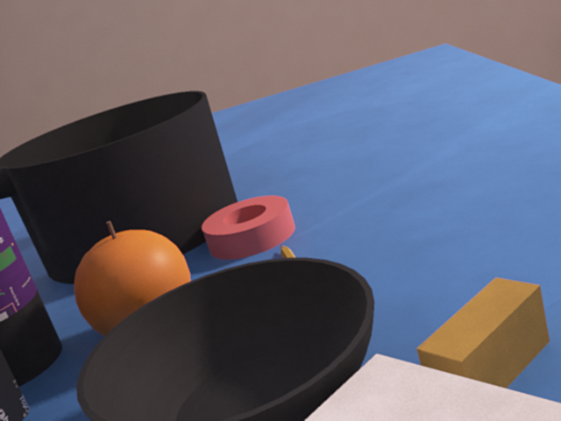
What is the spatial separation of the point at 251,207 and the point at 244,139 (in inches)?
11.45

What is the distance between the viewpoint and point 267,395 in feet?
1.011

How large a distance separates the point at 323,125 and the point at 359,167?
177 millimetres

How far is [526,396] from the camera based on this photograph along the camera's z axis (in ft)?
0.694

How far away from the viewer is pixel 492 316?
10.77 inches

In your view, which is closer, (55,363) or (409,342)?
(409,342)

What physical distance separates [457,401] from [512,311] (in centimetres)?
6.7

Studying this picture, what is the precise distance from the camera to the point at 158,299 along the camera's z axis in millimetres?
343

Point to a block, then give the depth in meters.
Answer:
(491,334), 0.264 meters

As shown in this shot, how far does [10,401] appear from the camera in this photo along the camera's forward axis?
0.348 meters

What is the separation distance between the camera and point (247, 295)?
1.152 ft

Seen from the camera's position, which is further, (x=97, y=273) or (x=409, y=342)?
(x=97, y=273)

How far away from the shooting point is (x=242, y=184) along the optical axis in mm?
629

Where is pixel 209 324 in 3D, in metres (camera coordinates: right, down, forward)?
(-0.036, 0.057, 0.348)

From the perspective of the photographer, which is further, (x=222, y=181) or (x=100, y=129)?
(x=100, y=129)

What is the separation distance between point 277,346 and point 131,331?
7.0 centimetres

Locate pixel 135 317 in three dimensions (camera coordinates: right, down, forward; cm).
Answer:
(-7.0, 5.1, 33.4)

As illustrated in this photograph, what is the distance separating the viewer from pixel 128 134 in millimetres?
631
